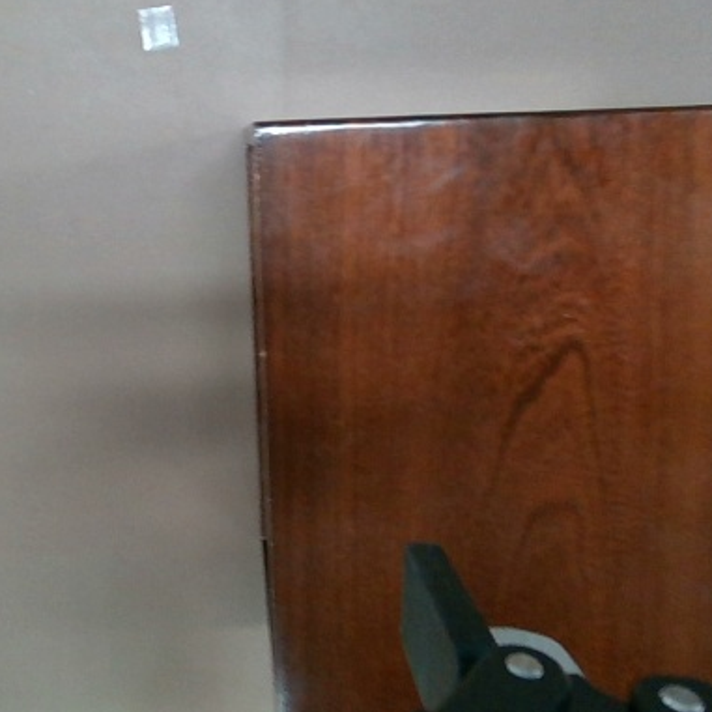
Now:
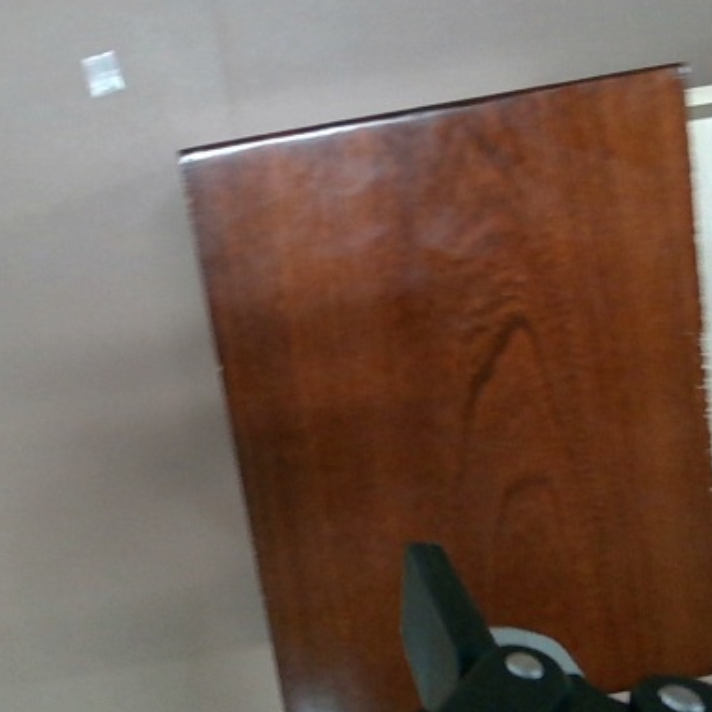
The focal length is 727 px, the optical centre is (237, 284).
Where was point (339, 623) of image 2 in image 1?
[345, 623]
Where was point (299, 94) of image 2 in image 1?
[358, 77]
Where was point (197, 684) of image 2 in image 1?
[168, 657]
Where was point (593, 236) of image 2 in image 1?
[663, 269]
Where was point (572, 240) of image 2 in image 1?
[641, 270]
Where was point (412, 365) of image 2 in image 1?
[459, 375]
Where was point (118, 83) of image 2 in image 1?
[173, 39]
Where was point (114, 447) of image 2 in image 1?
[118, 412]
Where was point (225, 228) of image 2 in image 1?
[291, 210]
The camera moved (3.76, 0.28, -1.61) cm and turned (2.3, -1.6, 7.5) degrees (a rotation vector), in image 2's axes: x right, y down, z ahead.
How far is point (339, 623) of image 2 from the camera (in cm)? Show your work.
In image 1: (345, 623)
Lens distortion: small
With the camera's turn undone = (345, 623) rotated by (-2.3, 1.6, -7.5) degrees = (415, 642)
Disparity in x = 415 - 339 = 76 px
Pixels from centre = 415 - 237 = 178 px
Depth = (focal length * move right - pixels from centre * move ahead) / disparity = (727 * 3.76 - 178 * (-1.61)) / 76 = (2733.52 - (-286.58)) / 76 = 3020.1 / 76 = 39.7 cm
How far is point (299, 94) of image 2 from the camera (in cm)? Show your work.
In image 1: (358, 77)
Lens distortion: small
With the camera's turn undone = (358, 77) rotated by (-2.3, 1.6, -7.5) degrees = (351, 92)
Disparity in x = 351 - 299 = 52 px
Pixels from centre = 351 - 237 = 114 px
Depth = (focal length * move right - pixels from centre * move ahead) / disparity = (727 * 3.76 - 114 * (-1.61)) / 52 = (2733.52 - (-183.54)) / 52 = 2917.06 / 52 = 56.1 cm
